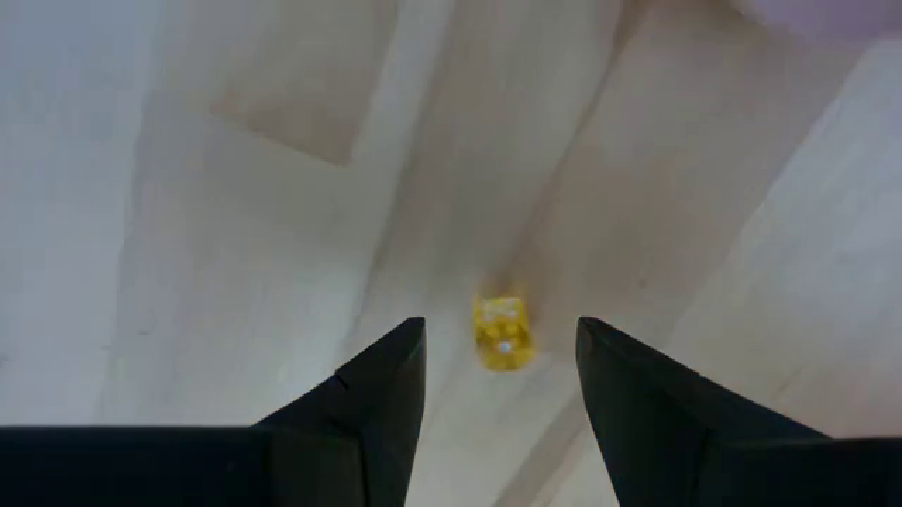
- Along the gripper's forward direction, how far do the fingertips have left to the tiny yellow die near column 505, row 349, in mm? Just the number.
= 17
